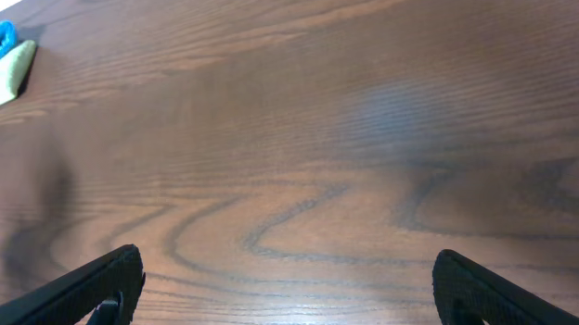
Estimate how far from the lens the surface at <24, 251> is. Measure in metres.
approximately 0.400 metres
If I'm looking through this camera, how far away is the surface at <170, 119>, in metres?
approximately 0.373 metres
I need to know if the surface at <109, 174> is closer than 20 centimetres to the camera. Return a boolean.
false
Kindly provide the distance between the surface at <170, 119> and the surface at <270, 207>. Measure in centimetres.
approximately 18.4 centimetres
